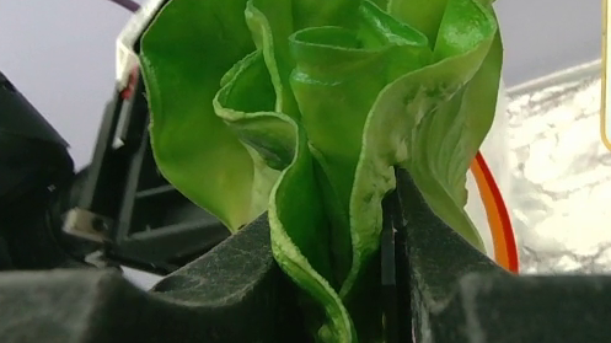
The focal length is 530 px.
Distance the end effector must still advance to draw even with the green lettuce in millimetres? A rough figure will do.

28 millimetres

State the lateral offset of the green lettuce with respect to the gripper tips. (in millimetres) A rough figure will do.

12 millimetres left

